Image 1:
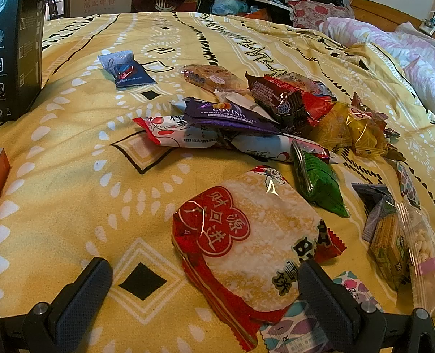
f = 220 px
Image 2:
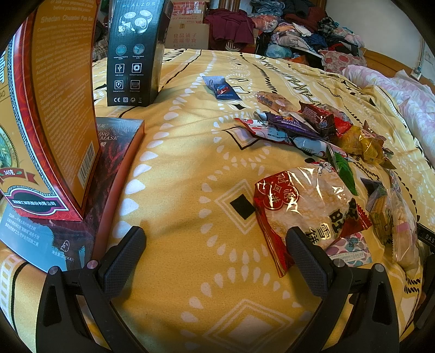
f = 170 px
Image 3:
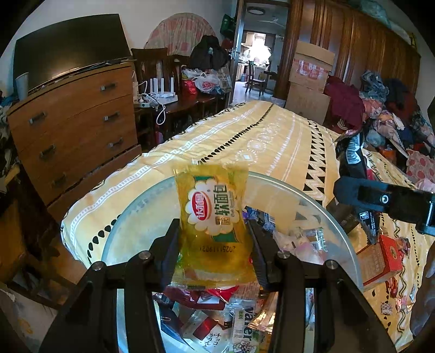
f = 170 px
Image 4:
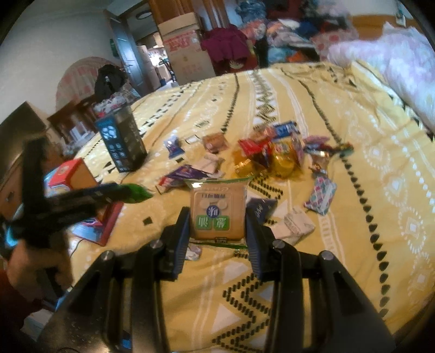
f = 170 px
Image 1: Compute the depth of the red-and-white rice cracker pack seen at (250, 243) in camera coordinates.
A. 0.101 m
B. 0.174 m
A.
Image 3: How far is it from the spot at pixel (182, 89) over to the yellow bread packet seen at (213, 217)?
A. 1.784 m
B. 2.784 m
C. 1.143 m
A.
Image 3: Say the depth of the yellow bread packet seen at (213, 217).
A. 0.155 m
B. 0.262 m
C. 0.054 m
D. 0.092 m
D.
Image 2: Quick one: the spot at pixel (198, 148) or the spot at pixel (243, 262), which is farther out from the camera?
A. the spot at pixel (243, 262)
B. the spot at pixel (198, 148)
B.
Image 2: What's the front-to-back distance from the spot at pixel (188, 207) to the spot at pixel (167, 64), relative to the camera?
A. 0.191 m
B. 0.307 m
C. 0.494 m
B.
